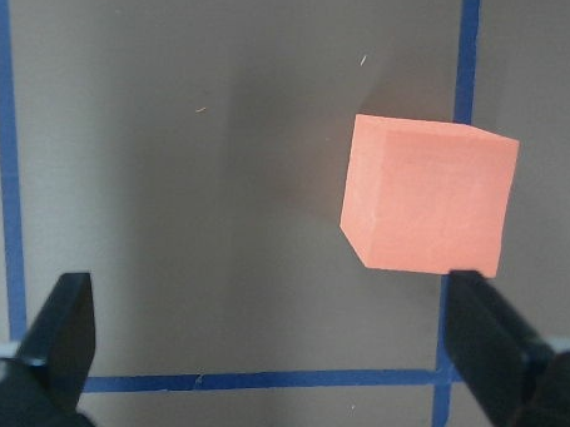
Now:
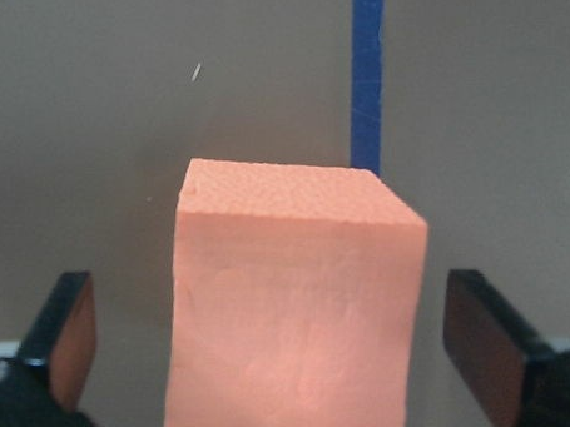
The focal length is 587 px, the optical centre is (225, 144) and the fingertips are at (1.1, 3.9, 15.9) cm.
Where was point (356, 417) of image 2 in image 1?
[474, 250]
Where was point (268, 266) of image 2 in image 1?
[431, 162]
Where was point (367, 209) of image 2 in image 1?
[482, 135]
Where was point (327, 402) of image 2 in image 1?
[459, 240]
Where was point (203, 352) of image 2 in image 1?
[394, 209]
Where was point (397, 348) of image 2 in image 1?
[499, 210]
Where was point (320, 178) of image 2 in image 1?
[440, 125]
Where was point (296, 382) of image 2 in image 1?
[442, 228]
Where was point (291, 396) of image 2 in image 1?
[439, 236]
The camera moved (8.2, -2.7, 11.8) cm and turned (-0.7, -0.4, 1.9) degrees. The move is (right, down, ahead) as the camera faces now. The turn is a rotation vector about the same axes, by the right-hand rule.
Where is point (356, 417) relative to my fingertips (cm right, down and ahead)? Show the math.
Match in image 1: (474, 250)
Lens distortion: small
Without the rotation = (474, 250) rotated by (0.7, 0.4, -1.9) degrees = (482, 235)
Shift in y = 235 − 417 = -182 px
Pixels from centre = 235 − 144 = 91 px
Depth = (focal length × move down − pixels from centre × move ahead) / shift = (587 × (-2.7) − 91 × 11.8) / (-182) = (-1584.9 − 1073.8) / (-182) = -2658.7 / (-182) = 14.6 cm
Right of the camera = (x − centre x) × depth / focal length = (356 − 225) × 14.6 / 587 = 3.3 cm
Down from the camera = (y − centre y) × depth / focal length = (417 − 144) × 14.6 / 587 = 6.8 cm
From the fingertips = (right, down, depth) − fingertips = (3.3, 6.8, 14.6) − (1.1, 3.9, 15.9) = (2.2, 2.9, -1.3) cm
Between the fingers? no
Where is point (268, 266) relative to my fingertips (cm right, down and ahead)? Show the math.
Match in image 1: (431, 162)
Lens distortion: small
Without the rotation = (431, 162) rotated by (0.7, 0.4, -1.9) degrees = (436, 148)
Shift in x = 436 − 268 = 168 px
Pixels from centre = 436 − 225 = 211 px
Depth = (focal length × move right − pixels from centre × move ahead) / shift = (587 × 8.2 − 211 × 11.8) / 168 = (4813.4 − 2489.8) / 168 = 2323.6 / 168 = 13.8 cm
Right of the camera = (x − centre x) × depth / focal length = (268 − 225) × 13.8 / 587 = 1.0 cm
Down from the camera = (y − centre y) × depth / focal length = (266 − 144) × 13.8 / 587 = 2.9 cm
From the fingertips = (right, down, depth) − fingertips = (1.0, 2.9, 13.8) − (1.1, 3.9, 15.9) = (-0.1, -1.0, -2.1) cm
Between the fingers? maybe
